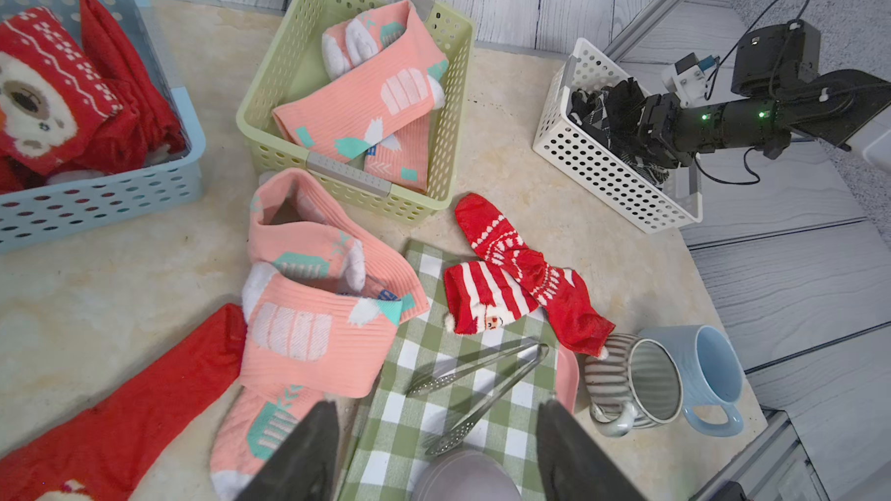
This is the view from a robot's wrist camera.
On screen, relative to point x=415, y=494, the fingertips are higher.
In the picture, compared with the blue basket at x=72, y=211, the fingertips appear lower.
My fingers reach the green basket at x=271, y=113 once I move 166 millimeters to the left, 25 millimeters up and 300 millimeters forward.
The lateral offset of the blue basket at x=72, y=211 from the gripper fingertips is 265 millimeters to the left.
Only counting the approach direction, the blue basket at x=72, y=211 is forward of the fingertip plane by 162 millimeters.
